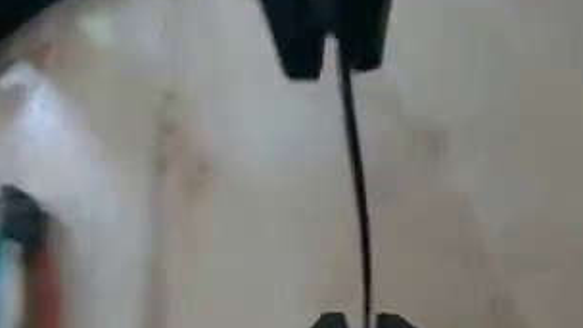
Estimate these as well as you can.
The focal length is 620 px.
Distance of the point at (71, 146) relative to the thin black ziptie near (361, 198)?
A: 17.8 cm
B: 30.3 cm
A

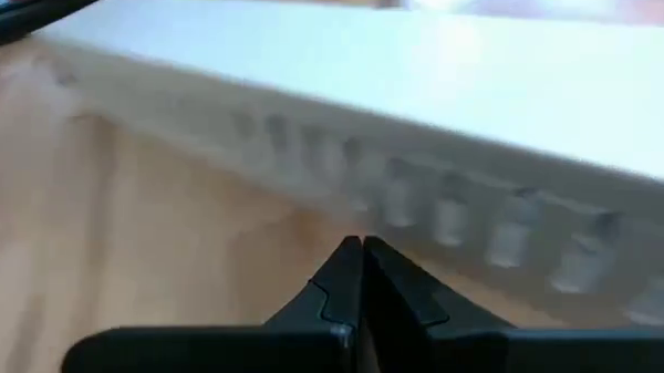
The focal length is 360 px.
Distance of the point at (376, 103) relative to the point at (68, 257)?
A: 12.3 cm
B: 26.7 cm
A

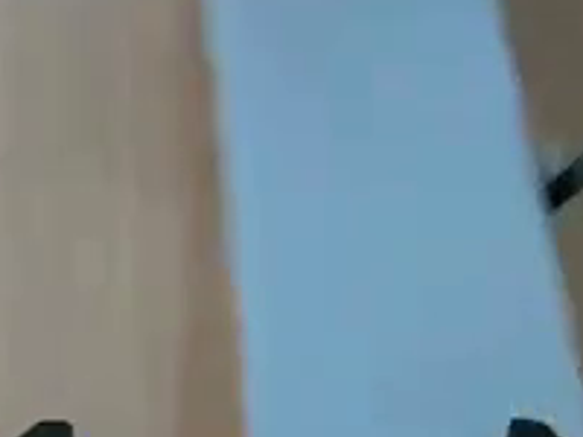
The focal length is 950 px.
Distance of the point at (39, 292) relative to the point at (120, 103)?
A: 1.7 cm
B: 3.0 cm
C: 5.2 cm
C

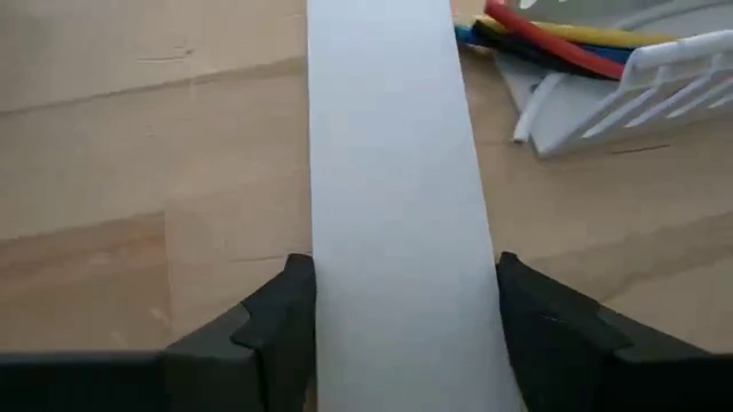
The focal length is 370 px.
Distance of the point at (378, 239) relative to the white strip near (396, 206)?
1.0 cm.

